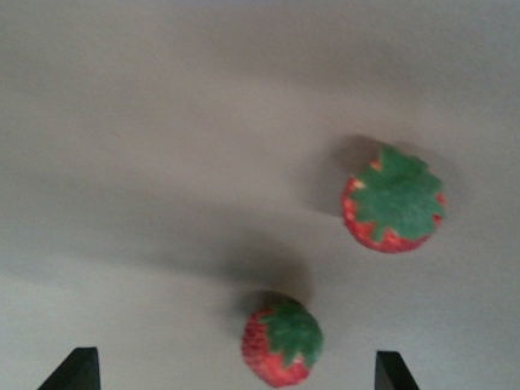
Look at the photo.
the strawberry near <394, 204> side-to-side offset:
1.8in right.
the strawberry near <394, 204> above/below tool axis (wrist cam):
2.3in up.
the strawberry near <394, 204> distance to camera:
5.4in.
